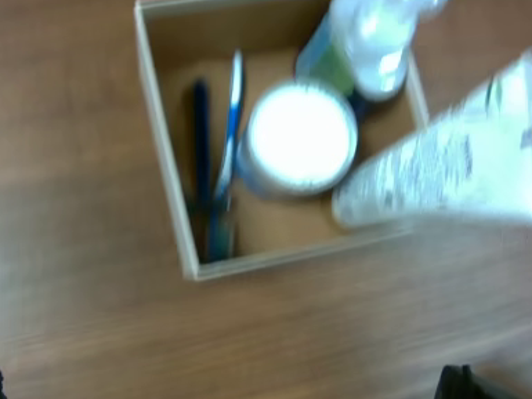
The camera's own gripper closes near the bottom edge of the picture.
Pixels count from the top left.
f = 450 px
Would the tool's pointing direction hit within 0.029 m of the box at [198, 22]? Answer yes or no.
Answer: no
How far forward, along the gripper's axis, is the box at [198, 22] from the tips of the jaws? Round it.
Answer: about 29 cm
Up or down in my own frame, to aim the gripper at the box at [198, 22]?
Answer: up
